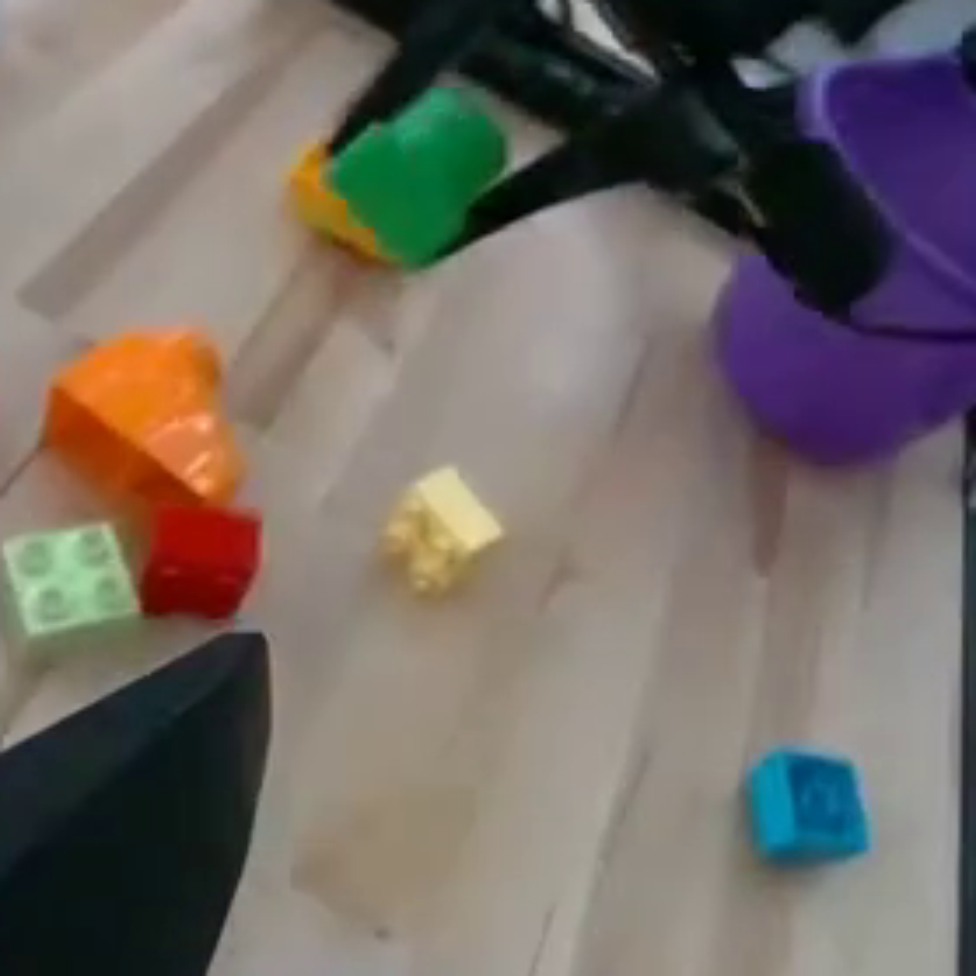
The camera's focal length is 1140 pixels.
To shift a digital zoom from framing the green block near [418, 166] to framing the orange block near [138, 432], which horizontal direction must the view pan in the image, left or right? Left.
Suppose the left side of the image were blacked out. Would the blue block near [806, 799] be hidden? No.
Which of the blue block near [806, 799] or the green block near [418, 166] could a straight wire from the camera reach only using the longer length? The blue block.
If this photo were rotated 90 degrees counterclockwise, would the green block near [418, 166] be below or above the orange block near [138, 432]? Above.
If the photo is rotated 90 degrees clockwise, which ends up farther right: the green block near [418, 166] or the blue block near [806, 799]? The green block.
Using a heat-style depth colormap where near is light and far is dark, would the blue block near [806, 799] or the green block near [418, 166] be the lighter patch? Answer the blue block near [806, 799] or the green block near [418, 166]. The green block.
